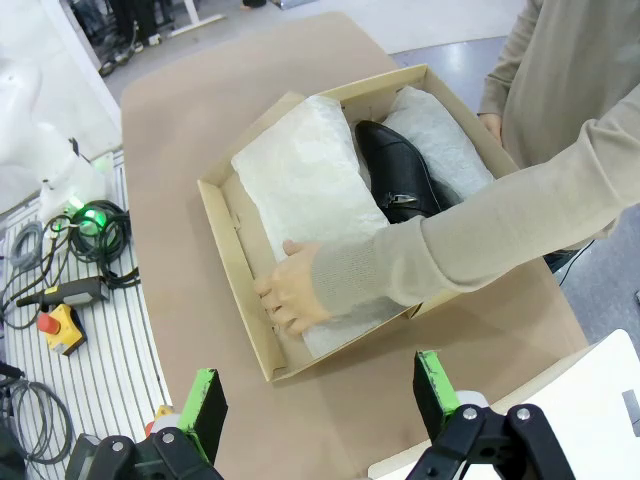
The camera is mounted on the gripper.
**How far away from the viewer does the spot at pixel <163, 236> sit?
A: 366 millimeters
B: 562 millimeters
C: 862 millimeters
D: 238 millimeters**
B

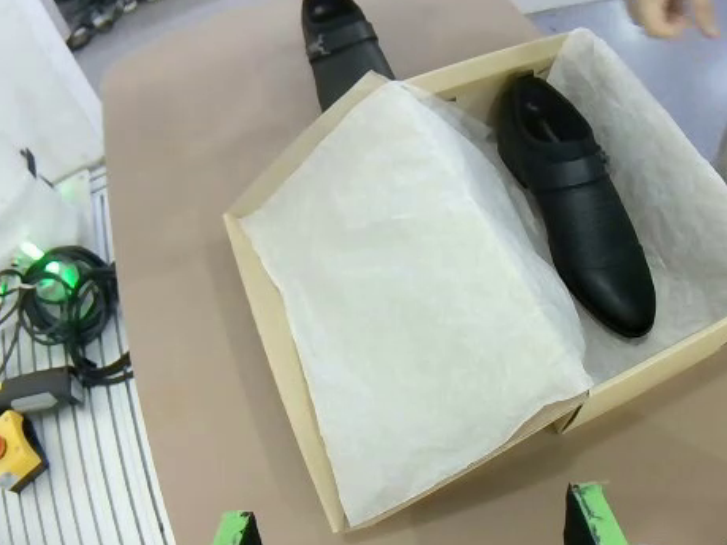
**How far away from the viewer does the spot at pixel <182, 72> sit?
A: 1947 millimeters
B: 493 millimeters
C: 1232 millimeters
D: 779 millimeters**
D

